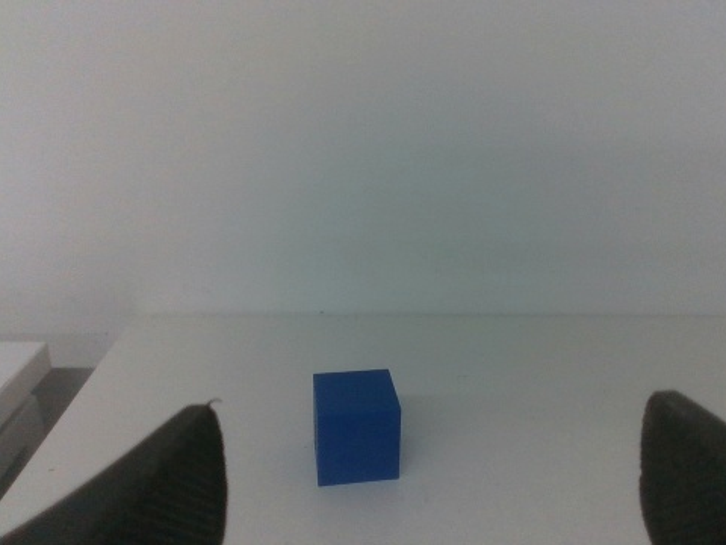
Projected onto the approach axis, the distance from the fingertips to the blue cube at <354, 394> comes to 10.6 in.
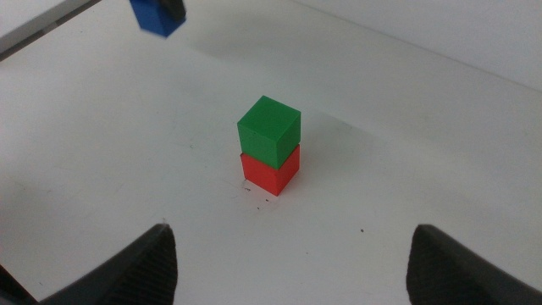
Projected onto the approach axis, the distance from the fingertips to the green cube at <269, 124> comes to 11.2 in.
